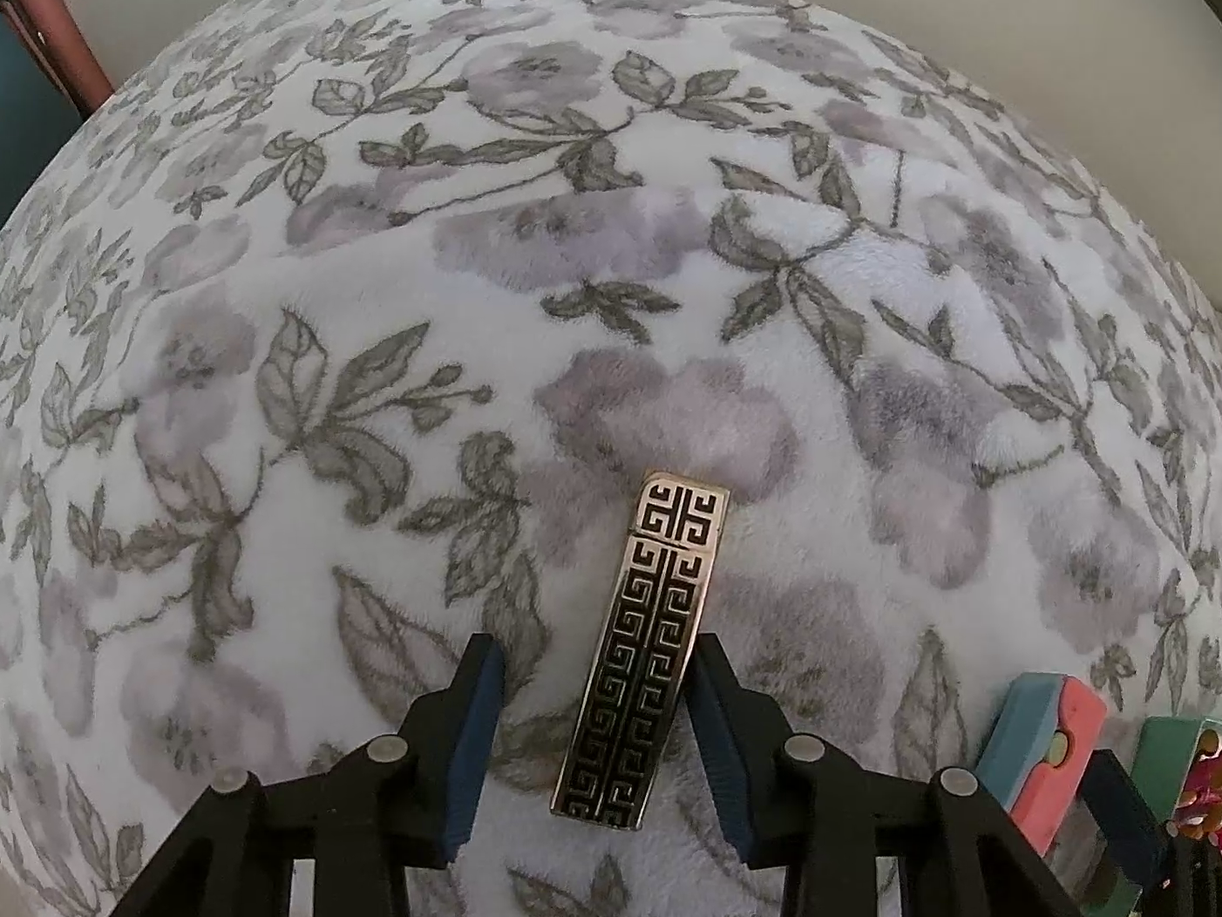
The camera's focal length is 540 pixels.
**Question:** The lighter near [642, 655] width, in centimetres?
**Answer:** 2.0 cm.

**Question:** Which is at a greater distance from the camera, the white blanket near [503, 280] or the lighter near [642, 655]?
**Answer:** The white blanket.

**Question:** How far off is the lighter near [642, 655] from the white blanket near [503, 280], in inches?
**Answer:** 4.3 in.

